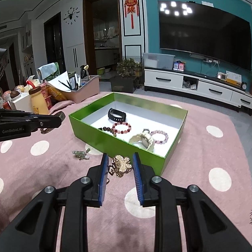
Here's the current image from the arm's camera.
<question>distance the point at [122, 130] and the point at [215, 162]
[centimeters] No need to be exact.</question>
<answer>29</answer>
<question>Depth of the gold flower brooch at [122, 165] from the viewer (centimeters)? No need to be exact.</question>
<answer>12</answer>
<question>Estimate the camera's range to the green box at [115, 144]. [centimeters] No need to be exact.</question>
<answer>25</answer>
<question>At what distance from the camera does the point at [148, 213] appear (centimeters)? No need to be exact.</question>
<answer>18</answer>
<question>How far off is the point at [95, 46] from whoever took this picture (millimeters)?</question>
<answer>3257</answer>
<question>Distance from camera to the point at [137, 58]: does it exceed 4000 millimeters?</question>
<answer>No</answer>
